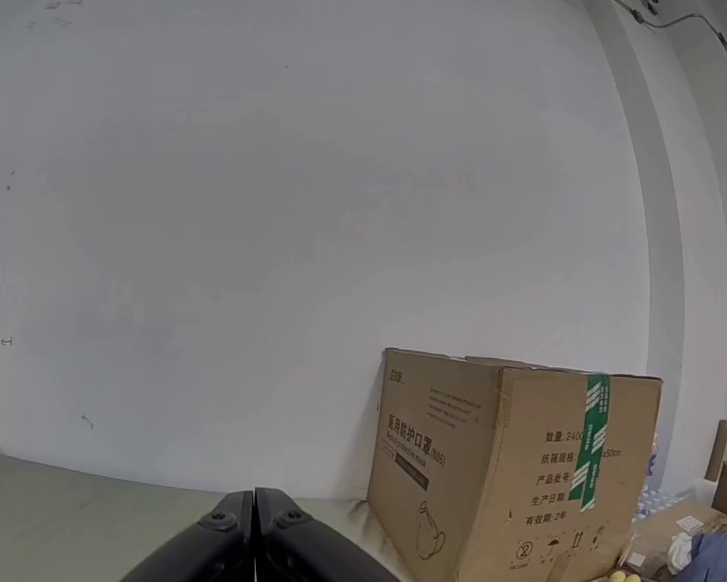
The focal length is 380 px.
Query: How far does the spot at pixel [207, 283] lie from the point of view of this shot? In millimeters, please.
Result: 1059
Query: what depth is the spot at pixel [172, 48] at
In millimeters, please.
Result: 1103
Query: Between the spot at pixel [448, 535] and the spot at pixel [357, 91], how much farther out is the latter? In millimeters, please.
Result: 607
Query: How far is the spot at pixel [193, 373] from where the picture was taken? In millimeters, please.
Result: 1020
